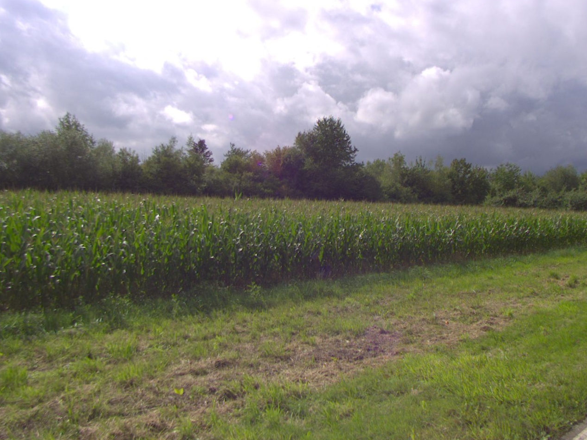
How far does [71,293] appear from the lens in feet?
27.1

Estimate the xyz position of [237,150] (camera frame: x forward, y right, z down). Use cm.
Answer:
(7541, -918, -1096)

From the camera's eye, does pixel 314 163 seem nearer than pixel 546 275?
No

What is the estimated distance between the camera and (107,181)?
55292 millimetres

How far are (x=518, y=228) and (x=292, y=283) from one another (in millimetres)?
12481

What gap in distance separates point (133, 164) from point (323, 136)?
2576 centimetres

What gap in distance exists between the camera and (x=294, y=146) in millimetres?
66931

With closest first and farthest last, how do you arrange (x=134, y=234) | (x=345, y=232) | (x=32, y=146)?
(x=134, y=234) < (x=345, y=232) < (x=32, y=146)

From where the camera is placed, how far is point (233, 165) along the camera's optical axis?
6449 cm

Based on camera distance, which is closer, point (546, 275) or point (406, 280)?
point (406, 280)

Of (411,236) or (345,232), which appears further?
(411,236)

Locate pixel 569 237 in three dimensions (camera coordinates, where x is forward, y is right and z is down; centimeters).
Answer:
(2171, 1285, 77)

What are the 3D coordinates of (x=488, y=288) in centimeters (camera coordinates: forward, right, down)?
(1034, 434, 145)

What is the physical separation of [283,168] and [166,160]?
54.3 feet

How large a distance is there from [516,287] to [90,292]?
29.6 ft

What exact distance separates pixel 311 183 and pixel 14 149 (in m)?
36.5

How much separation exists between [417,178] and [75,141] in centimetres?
5075

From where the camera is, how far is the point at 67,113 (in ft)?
186

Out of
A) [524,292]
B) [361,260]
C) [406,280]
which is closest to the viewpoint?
[524,292]

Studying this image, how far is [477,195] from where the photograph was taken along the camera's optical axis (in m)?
79.0

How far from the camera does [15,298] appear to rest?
7.52 meters

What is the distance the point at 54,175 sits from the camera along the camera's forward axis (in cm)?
5251

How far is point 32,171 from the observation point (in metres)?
51.6
